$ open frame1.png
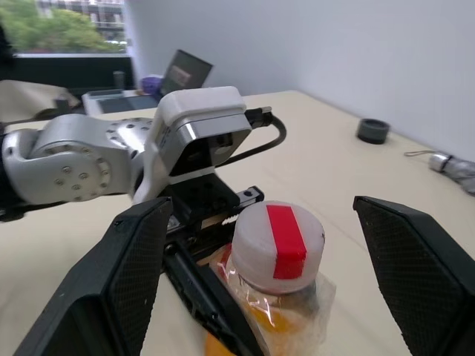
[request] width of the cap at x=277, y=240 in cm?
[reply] 3.6 centimeters
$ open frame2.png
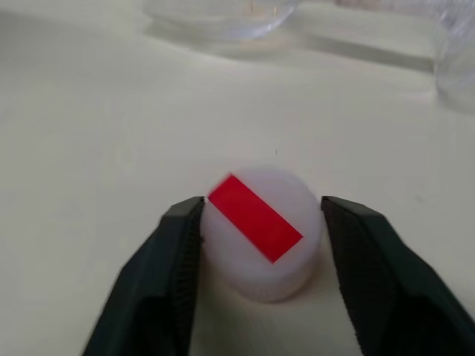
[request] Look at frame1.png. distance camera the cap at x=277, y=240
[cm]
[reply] 11.3 centimeters
